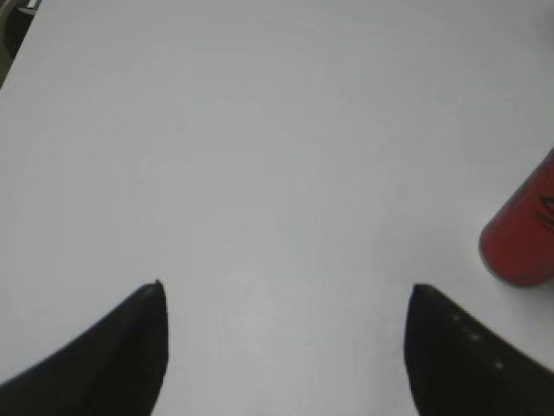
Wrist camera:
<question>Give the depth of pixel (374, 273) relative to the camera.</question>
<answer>The distance from the camera to pixel (374, 273) is 324 mm.</answer>
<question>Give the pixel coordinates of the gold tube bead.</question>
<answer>I don't see any gold tube bead in this image.</answer>
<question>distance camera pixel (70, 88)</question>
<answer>Looking through the camera, pixel (70, 88) is about 421 mm away.</answer>
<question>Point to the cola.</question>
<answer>(537, 222)</answer>
